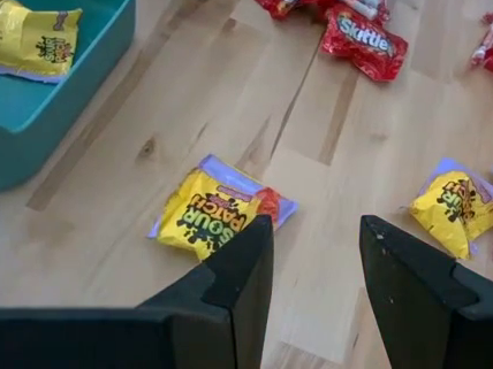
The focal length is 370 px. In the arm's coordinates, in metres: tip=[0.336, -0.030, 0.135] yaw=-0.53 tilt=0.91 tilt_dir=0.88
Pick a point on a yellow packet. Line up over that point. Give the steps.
Yellow packet: pixel (19, 41)
Where the gripper would land: (254, 312)
Offset right in the image ~ -0.178 m
Offset up in the image ~ 0.169 m
Image right, in the arm's axes = (cos(yaw), sin(yaw)) = (cos(-0.53), sin(-0.53)) = (0.863, -0.506)
Image up, in the arm's axes = (-sin(yaw), cos(yaw)) = (0.506, 0.863)
Move = offset right * image right + offset up * image up = -0.178 * (0.863, -0.506) + 0.169 * (0.506, 0.863) = (-0.068, 0.236) m
Goal = tip + move = (0.336, -0.030) + (-0.068, 0.236) = (0.268, 0.206) m
Length of the move = sqrt((-0.068)**2 + 0.236**2) = 0.246 m
Lined up already (within 0.02 m)? 0.246 >= 0.02, so no
